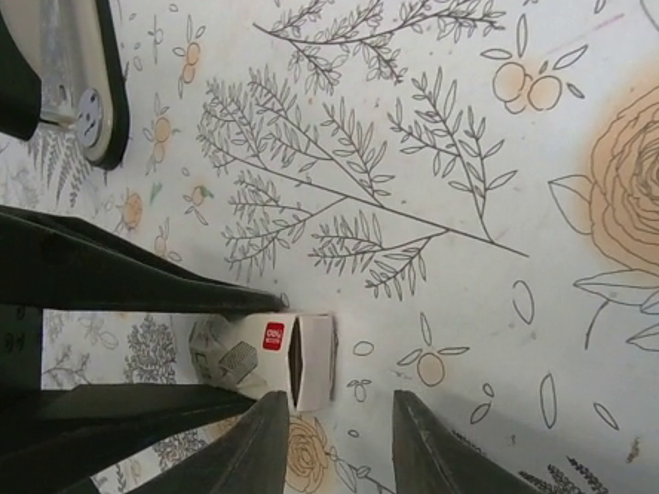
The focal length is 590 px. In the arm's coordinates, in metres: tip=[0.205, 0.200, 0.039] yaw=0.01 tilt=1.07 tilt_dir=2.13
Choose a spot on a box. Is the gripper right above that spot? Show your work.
Box: pixel (253, 355)
Spot straight below the gripper: (406, 393)
Gap right in the picture ≈ -0.046 m
Gap up in the picture ≈ 0.010 m
Picture right, in the arm's axes = (cos(yaw), sin(yaw)) = (cos(0.01), sin(0.01)) = (1.000, 0.010)
Picture up, in the arm's axes = (-sin(yaw), cos(yaw)) = (-0.010, 1.000)
Move = gap right × picture right + gap up × picture up = -0.046 × (1.000, 0.010) + 0.010 × (-0.010, 1.000) = (-0.046, 0.010) m
Target = tip + move = (0.205, 0.200) + (-0.046, 0.010) = (0.159, 0.210) m
Length of the move = √((-0.046)² + 0.010²) = 0.047 m
Lined up (within 0.02 m)? 0.047 ≥ 0.02, so no
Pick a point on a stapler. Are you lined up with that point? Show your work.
Stapler: pixel (6, 58)
Spot straight below the gripper: (406, 393)
Gap right in the picture ≈ -0.177 m
Gap up in the picture ≈ 0.134 m
Picture right, in the arm's axes = (cos(yaw), sin(yaw)) = (cos(0.01), sin(0.01)) = (1.000, 0.010)
Picture up, in the arm's axes = (-sin(yaw), cos(yaw)) = (-0.010, 1.000)
Move = gap right × picture right + gap up × picture up = -0.177 × (1.000, 0.010) + 0.134 × (-0.010, 1.000) = (-0.178, 0.132) m
Target = tip + move = (0.205, 0.200) + (-0.178, 0.132) = (0.027, 0.332) m
Length of the move = √((-0.178)² + 0.132²) = 0.222 m
Lined up (within 0.02 m)? 0.222 ≥ 0.02, so no
